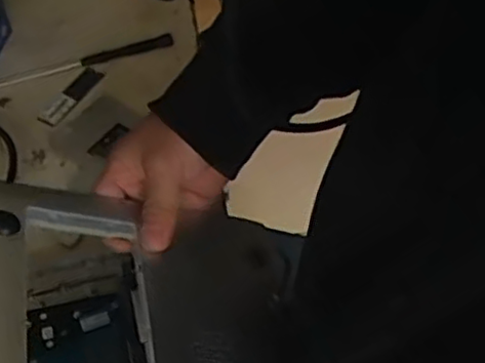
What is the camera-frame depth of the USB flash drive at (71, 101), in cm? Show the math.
Edges: (43, 124), (97, 70)
True span across the line of sight ≈ 6.9 cm
Apparent span = √((97 - 43)² + (124 - 70)²) = 76 px
Focal length ≈ 690 px
Depth = focal length × true span / apparent span = 690 × 6.9 / 76 = 62.6 cm
